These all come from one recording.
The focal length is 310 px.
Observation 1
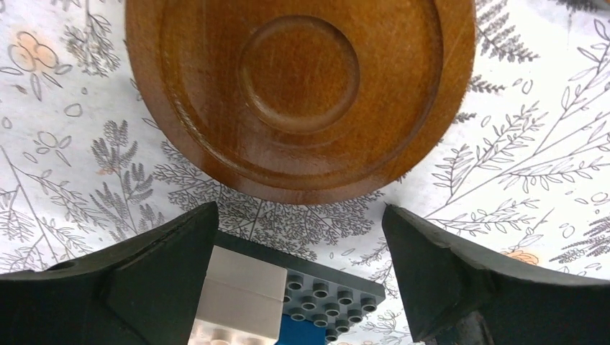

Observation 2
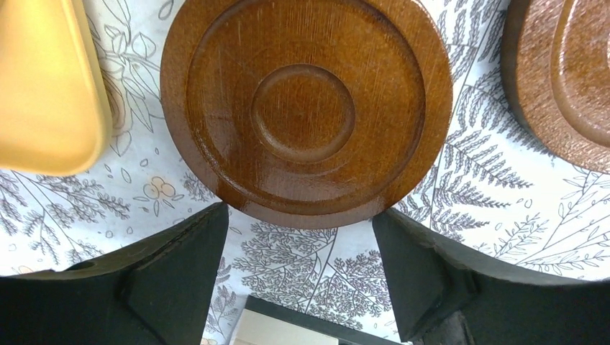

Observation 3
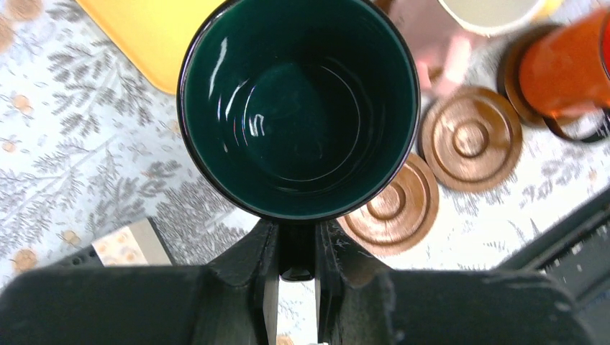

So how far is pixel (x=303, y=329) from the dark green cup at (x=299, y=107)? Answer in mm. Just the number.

250

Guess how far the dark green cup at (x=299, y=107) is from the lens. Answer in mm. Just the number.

147

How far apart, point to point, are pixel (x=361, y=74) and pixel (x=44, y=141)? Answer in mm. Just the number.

307

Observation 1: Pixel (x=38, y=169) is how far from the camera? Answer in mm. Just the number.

148

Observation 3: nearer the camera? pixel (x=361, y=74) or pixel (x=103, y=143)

pixel (x=361, y=74)

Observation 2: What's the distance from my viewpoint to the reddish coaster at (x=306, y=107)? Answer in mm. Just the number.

115

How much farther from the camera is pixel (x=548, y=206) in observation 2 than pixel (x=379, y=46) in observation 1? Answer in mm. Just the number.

44

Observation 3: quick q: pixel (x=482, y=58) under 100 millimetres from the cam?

No.

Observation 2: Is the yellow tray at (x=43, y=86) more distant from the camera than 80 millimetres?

Yes.

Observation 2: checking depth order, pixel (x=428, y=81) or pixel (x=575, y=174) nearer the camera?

pixel (x=428, y=81)

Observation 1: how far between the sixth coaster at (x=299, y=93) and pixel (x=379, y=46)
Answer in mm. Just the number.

31

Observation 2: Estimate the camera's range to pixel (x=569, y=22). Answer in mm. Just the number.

92

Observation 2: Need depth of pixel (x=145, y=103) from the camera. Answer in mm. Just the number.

133

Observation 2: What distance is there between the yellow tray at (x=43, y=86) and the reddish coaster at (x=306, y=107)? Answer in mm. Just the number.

114

